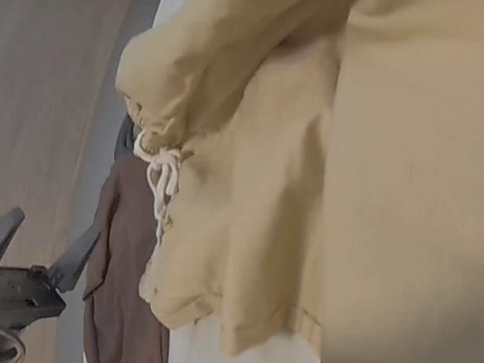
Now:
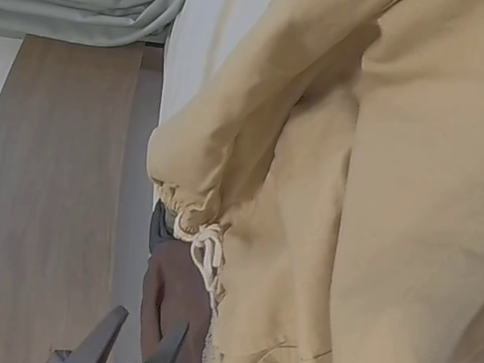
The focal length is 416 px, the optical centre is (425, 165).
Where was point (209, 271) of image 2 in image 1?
[161, 197]
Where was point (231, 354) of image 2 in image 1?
[164, 292]
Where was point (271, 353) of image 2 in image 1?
[204, 299]
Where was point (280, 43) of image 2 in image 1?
out of view
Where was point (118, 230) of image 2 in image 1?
[92, 127]
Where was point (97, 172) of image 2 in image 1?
[82, 64]
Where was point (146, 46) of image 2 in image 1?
out of view
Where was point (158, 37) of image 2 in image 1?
out of view
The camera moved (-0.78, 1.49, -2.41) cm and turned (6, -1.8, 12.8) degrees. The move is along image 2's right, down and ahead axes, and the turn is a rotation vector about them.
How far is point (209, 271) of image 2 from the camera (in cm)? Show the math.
Same point in image 1: (161, 197)
Lens distortion: too large to triangulate
Depth by eye ≈ 34.8 cm
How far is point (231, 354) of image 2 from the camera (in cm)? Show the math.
Same point in image 1: (164, 292)
Lens distortion: too large to triangulate
Depth by eye ≈ 28.0 cm
